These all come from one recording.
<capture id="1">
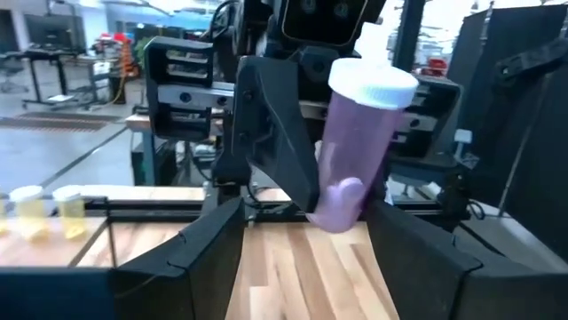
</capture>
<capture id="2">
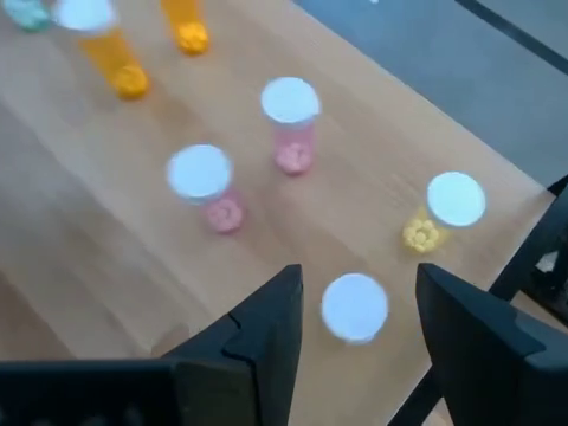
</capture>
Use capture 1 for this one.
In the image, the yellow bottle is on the left.
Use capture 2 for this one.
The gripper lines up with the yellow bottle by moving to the left.
